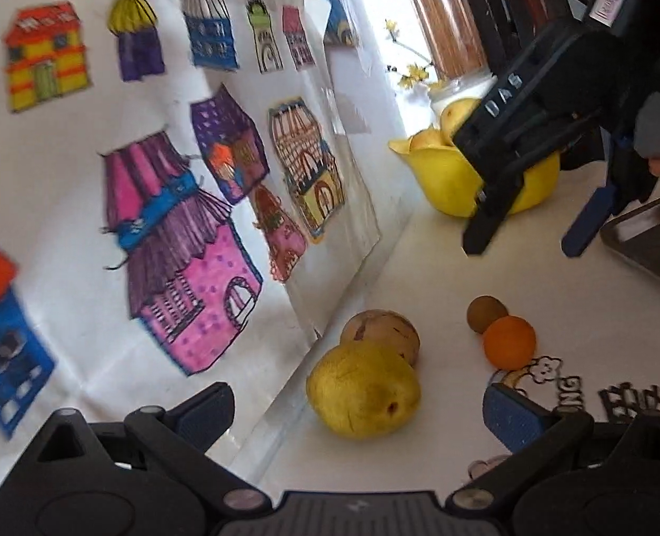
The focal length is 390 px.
Tell me if the metal tray at (649,246) is beyond 20 cm from the camera.
Yes.
How much farther off is the yellow pear at (363,390) than the spot at (64,116)? Round it. Use a full sentence.
Behind the spot at (64,116), at a greater camera distance, sits the yellow pear at (363,390), by 6 cm.
The metal tray at (649,246) is how far from the small brown fruit at (487,314)? Round it. Use a full sentence.
The direct distance between the small brown fruit at (487,314) and the metal tray at (649,246) works out to 18 cm.
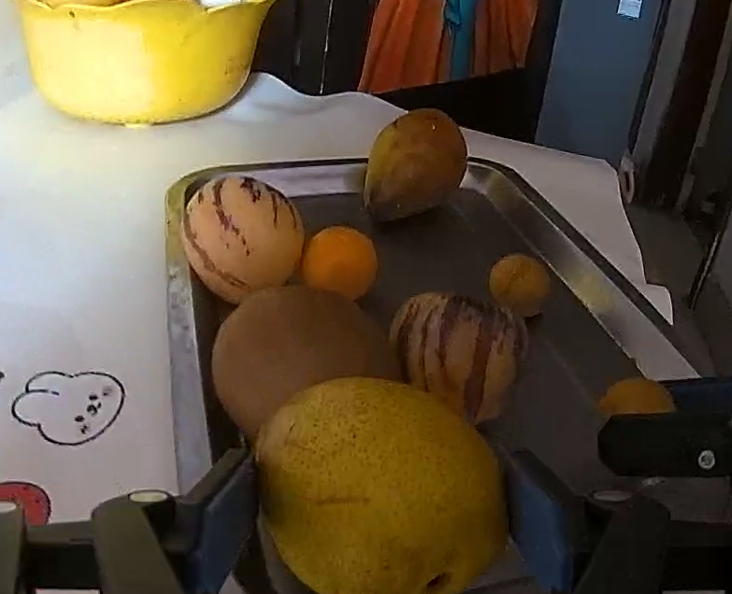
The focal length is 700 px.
Tell me if the small round fruit at (519,286) is beyond 20 cm from the camera.
Yes.
The yellow bowl at (145,56) is how far from the yellow pear at (379,496)? Round it. Use a full sentence.
The direct distance between the yellow pear at (379,496) and the yellow bowl at (145,56) works out to 38 cm.
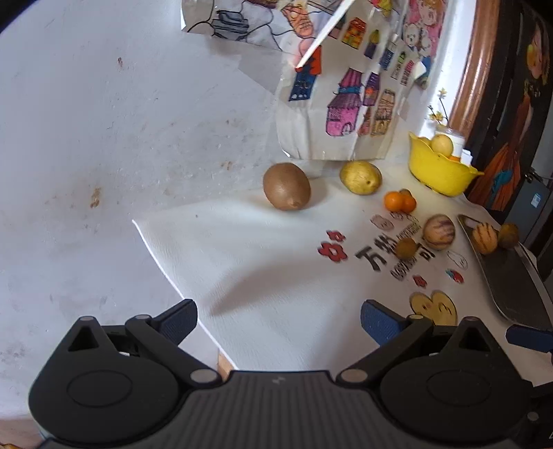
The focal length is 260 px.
Tell me if the spot at (265,321) is beyond 30 cm from the camera.
No.
The spot at (87,225) is how far from the spot at (161,102)? Round it. Use a full sentence.
The direct distance between the spot at (161,102) and the spot at (87,225) works out to 13 cm.
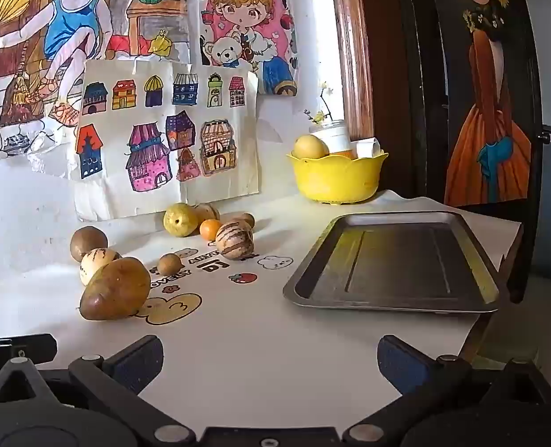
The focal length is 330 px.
Tell me if the spot at (13,199) is beyond 21 cm from the camera.
Yes.
The spot at (104,218) is how far from the tray at (393,259)? Round it. Use a full sentence.
The direct distance between the tray at (393,259) and the spot at (104,218) works out to 41 cm.
